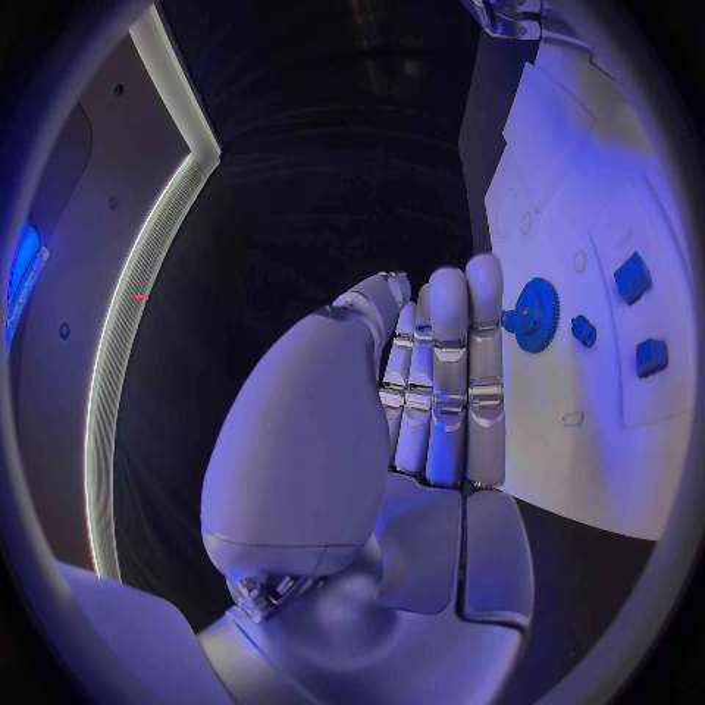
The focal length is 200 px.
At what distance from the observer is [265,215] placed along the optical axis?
0.801m

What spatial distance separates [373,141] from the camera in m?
0.795

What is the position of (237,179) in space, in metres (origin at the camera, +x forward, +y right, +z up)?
(0.903, -0.709, 0.843)

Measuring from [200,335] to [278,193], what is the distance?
2.155 ft

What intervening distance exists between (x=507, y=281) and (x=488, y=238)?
0.365 ft

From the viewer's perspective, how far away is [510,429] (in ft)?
0.567

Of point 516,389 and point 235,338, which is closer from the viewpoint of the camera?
point 516,389

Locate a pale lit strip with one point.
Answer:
(125, 315)

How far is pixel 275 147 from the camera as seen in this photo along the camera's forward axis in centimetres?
90.1

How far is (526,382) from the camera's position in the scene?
158mm

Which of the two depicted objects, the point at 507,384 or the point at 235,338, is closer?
the point at 507,384

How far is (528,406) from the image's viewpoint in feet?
0.492

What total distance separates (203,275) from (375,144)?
1014mm

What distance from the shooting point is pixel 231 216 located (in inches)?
33.08

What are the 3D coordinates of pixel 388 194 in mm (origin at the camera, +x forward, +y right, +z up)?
(726, 146, 535)

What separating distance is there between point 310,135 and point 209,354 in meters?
1.087

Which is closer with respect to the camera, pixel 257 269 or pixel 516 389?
pixel 516 389

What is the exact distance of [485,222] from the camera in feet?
0.974
